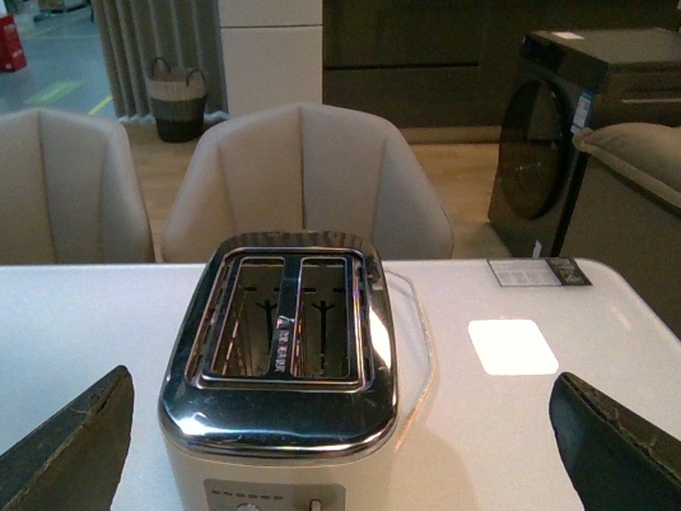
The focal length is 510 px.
How far must I translate sideways so my jaws align with the toaster at x=278, y=402? Give it in cm. Return JSON. Use signs: + is right.
Answer: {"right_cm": -2.1}
how much further does the gripper need to advance to be level with the toaster at x=278, y=402
Give it in cm. Return JSON.
Answer: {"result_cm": 14.7}
My hand camera: how far up or down to the toaster at x=278, y=402 from my aim? Give it in cm. Return JSON. Positive means down.
Answer: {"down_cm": 14.8}
